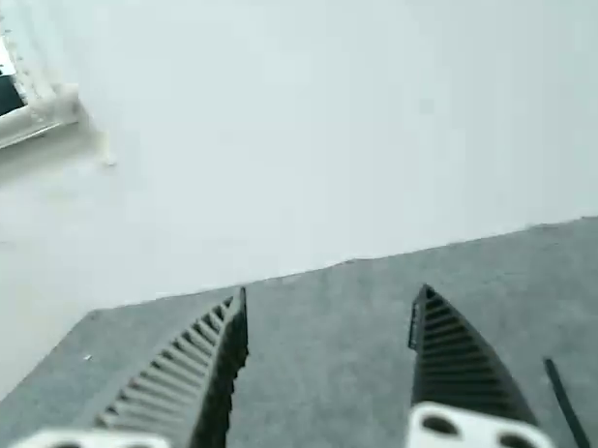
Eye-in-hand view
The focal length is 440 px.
Input: The spot at pixel column 452, row 246 closer than 30 centimetres to the lens? Format: JSON
Output: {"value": false}
Input: Report the depth value at the spot at pixel column 321, row 5. (Unit: cm) Roughly is fine. Format: JSON
Output: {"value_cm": 39}
Input: Give the depth of the spot at pixel column 540, row 189 relative to the camera. (Unit: cm) Roughly is fine. Format: JSON
Output: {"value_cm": 43}
Input: What's the z-distance of the spot at pixel column 583, row 169 from the camera (cm)? Roughly is fine. Format: JSON
Output: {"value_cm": 42}
Input: The spot at pixel column 182, row 129 is how far from the camera (cm)? Roughly is fine. Format: JSON
Output: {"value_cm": 46}
Input: How far does the camera sit from the spot at pixel column 70, row 171 (cm)? Roughly is fine. Format: JSON
Output: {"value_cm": 51}
Input: How far is the spot at pixel column 228, row 244 from me, looking through this camera (cm)? Roughly is fine. Format: JSON
Output: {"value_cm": 52}
